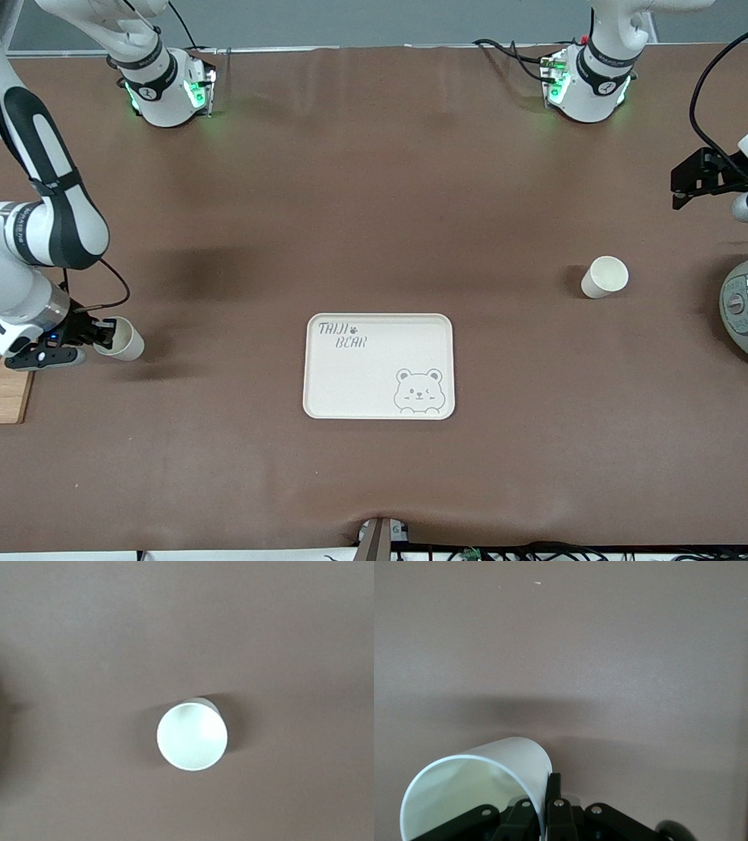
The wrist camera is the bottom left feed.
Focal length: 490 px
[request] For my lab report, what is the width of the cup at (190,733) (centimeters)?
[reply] Maybe 7.9 centimeters.
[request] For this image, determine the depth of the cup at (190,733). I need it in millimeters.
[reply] Estimated at 544 millimeters.
